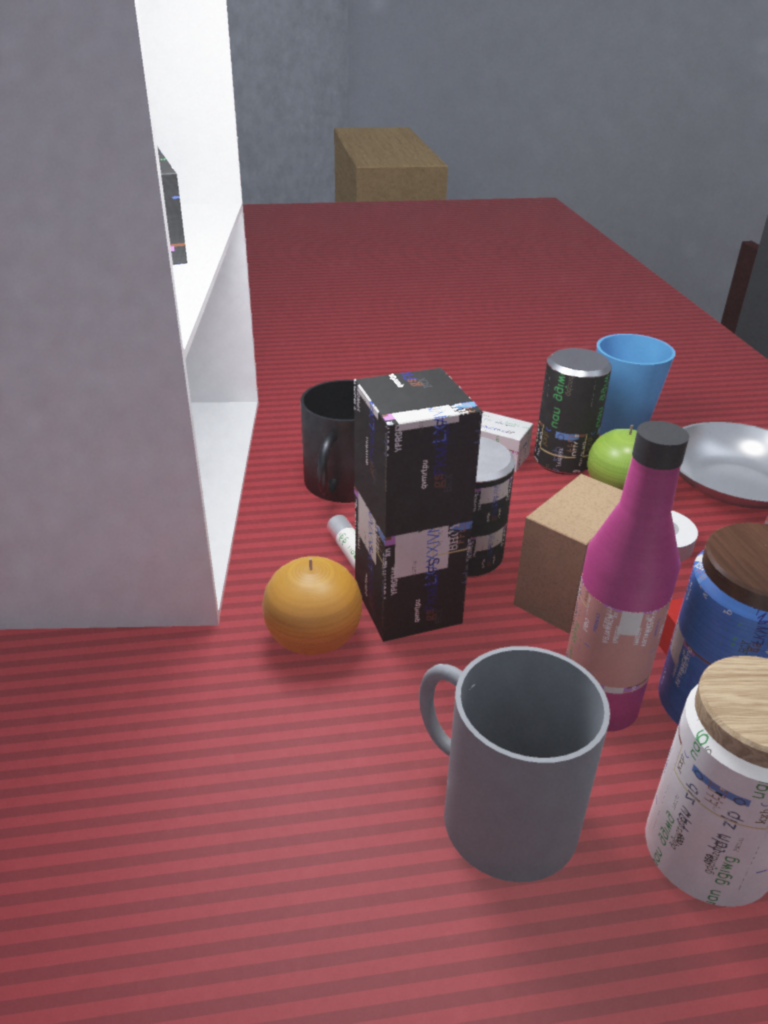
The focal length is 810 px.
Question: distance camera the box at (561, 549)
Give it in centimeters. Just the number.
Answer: 64.0

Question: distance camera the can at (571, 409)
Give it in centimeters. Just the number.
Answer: 83.3

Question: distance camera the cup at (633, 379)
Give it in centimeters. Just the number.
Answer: 88.9

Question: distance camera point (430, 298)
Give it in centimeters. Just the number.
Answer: 132.5

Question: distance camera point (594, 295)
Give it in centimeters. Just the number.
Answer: 135.0

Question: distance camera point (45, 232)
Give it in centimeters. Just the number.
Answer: 49.1

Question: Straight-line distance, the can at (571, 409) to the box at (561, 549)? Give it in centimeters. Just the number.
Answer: 24.2

